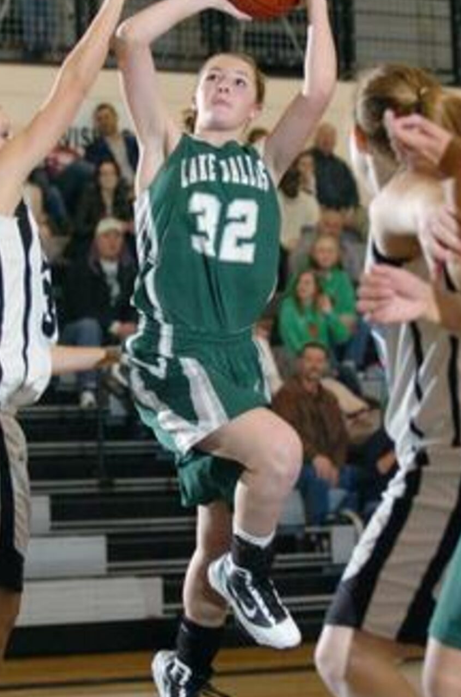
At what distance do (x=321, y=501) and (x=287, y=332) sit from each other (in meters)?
1.40

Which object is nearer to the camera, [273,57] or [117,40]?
[117,40]

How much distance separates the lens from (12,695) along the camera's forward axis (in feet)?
33.5

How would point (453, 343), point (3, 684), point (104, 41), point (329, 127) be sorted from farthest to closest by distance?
point (329, 127) > point (3, 684) > point (104, 41) > point (453, 343)

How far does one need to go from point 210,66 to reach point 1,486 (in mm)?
1705

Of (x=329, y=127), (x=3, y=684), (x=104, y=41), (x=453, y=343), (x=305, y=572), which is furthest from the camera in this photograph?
(x=329, y=127)

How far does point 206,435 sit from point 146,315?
18.8 inches

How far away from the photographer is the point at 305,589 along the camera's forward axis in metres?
13.1

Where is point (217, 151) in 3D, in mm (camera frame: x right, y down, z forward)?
(-41, -651, 6812)

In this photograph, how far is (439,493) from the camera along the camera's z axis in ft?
16.0

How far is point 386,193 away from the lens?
15.7ft

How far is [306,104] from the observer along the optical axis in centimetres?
695

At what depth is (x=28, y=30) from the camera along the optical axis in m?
16.7

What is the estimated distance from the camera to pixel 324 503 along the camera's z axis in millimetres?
13299

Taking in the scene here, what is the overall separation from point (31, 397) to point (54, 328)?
22 centimetres

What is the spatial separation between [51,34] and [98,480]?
15.1ft

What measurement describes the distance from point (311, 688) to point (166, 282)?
14.3ft

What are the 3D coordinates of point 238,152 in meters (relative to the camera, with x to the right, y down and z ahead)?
(0.03, -0.65, 6.84)

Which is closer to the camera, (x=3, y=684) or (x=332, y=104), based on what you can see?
(x=3, y=684)

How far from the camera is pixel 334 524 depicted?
1329 centimetres

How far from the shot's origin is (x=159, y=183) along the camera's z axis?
6718 millimetres

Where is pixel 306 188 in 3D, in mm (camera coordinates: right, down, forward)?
(586, -1238, 16004)

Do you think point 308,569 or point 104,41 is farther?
point 308,569
